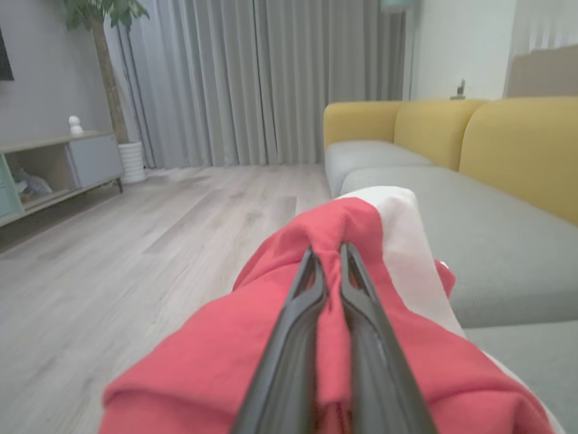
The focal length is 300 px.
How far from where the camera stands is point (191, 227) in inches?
74.19

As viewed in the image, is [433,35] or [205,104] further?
[205,104]

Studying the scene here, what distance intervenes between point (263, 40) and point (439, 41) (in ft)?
5.903

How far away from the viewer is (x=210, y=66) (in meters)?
3.378

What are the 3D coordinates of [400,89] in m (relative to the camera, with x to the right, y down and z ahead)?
(1.283, -1.466, 3.364)

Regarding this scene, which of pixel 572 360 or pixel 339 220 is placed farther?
pixel 572 360

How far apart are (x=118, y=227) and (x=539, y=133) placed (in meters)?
2.178

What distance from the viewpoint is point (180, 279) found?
1322 millimetres

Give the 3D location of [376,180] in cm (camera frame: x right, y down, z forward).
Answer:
(36.0, -15.1, 121.4)

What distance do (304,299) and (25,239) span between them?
2.352 m

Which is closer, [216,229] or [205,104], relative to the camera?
[216,229]

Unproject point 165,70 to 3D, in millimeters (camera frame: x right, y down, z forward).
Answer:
(-1285, -1543, 3411)

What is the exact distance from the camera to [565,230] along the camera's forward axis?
0.665 metres

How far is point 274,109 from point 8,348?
3.052m

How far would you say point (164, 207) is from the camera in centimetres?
228.2

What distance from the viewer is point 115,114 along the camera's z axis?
2.903 meters

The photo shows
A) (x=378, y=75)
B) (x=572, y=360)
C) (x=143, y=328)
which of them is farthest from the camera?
(x=378, y=75)

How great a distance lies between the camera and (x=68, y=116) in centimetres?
260.2

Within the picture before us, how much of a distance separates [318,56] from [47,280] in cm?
307.1

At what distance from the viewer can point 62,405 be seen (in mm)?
799

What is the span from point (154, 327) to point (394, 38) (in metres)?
3.534

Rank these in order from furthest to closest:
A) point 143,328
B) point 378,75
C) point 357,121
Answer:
point 378,75
point 357,121
point 143,328

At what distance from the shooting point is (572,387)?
0.261 m
